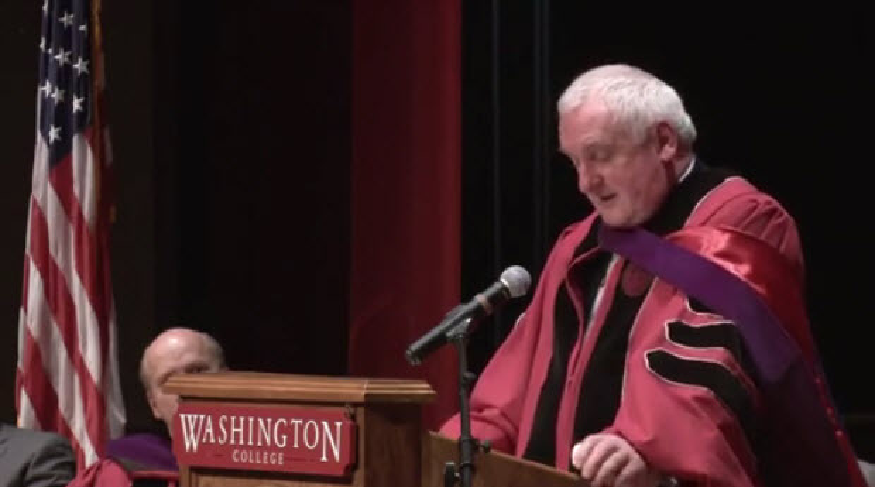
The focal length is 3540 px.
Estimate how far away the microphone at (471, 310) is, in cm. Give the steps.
Edges: (405, 354), (529, 272)
True span across the view ~ 23.9 cm
Apparent span = sqrt((529 - 405)**2 + (354 - 272)**2) = 149 px
Distance from the camera = focal length * true span / apparent span = 3540 * 23.9 / 149 = 567.8 cm
